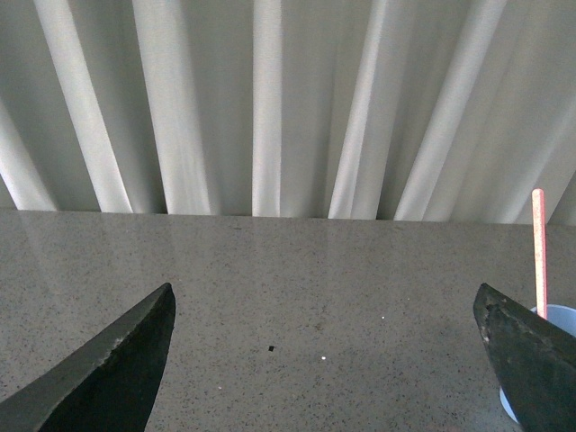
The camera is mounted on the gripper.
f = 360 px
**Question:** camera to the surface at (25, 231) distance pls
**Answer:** approximately 59.8 cm

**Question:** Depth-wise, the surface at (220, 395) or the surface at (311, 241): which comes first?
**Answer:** the surface at (220, 395)

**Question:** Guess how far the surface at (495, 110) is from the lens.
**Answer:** approximately 55.0 cm

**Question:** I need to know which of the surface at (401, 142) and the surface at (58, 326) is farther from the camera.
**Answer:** the surface at (401, 142)

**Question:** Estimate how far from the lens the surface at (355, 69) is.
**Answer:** approximately 51.9 cm

